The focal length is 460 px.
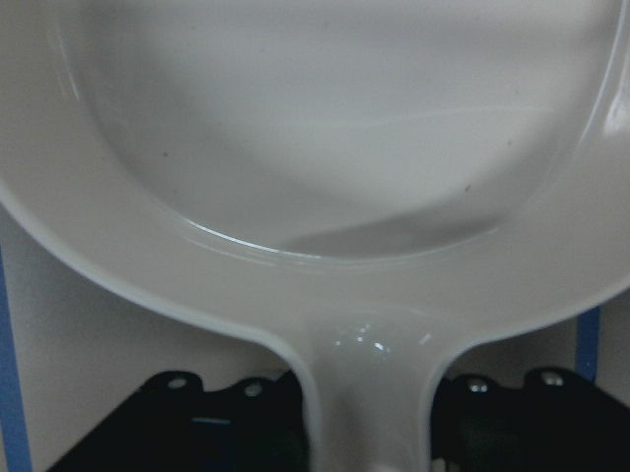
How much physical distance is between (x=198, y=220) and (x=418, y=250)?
87 mm

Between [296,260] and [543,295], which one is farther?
[296,260]

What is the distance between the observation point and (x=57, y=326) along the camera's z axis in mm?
180

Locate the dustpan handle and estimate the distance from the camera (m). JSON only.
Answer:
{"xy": [369, 394], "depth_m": 0.126}

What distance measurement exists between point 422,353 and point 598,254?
71 millimetres

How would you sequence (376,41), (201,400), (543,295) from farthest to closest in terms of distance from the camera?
(376,41) > (543,295) > (201,400)

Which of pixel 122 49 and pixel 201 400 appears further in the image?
pixel 122 49

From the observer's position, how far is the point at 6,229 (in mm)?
174

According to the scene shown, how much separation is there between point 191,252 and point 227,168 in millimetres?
35

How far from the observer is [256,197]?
17.8 centimetres

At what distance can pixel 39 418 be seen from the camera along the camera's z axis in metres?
0.185

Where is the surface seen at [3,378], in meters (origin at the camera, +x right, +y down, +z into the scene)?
(-0.127, 0.057, 0.181)

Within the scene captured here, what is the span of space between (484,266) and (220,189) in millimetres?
103

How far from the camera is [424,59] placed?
0.576ft

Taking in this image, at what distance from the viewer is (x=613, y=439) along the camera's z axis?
9.2 centimetres

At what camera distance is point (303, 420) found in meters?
0.116

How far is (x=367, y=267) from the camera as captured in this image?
179mm

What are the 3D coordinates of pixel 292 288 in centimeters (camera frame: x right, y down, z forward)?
(-1.1, 1.9, 16.1)
